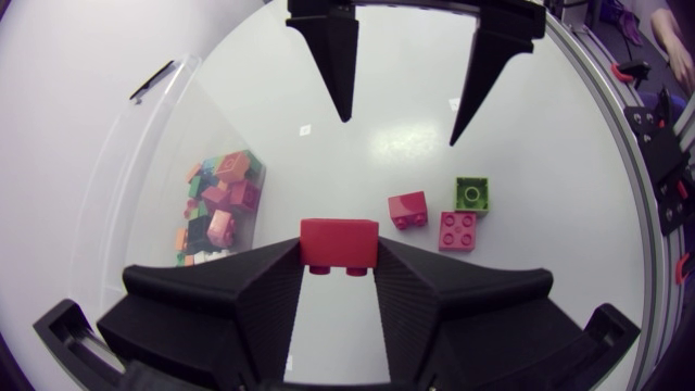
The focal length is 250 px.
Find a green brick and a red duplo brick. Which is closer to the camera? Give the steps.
Green brick: pixel (471, 186), depth ≈ 20.2 cm
Red duplo brick: pixel (339, 242), depth ≈ 10.0 cm
Compare the depths: 10.0 < 20.2
Answer: red duplo brick
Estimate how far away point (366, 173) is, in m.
0.26
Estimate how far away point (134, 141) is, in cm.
25.1
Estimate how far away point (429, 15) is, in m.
0.35
